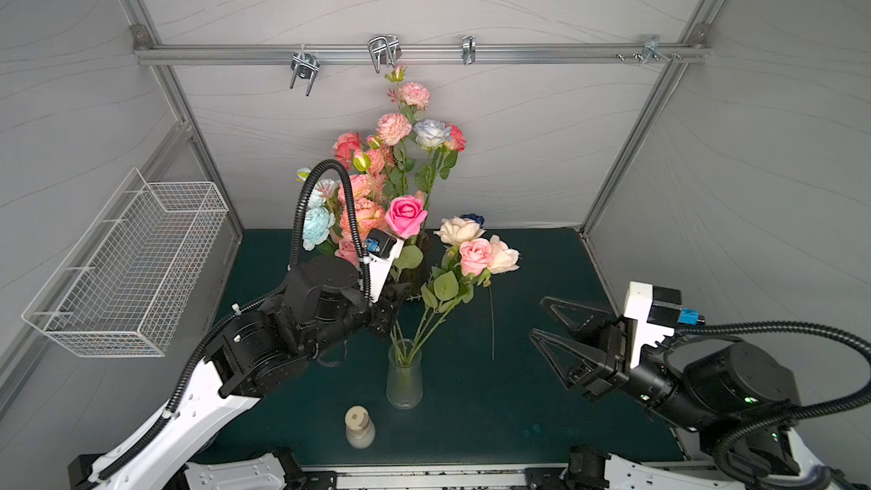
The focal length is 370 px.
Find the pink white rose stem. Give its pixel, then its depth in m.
(475, 253), 0.591 m
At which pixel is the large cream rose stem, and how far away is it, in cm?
(504, 259), 61.6 cm
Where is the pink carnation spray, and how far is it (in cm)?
(380, 156), 80.2 cm
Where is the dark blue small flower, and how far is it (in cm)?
(471, 216), 122.9 cm
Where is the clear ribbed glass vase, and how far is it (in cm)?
(404, 390), 88.0 cm
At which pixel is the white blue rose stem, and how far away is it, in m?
(429, 134), 0.773 m
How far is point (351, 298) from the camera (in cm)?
38.6
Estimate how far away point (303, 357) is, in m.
0.407
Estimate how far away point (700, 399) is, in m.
0.377
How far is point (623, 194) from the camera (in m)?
1.111
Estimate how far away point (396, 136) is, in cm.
76.7
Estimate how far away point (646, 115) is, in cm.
95.4
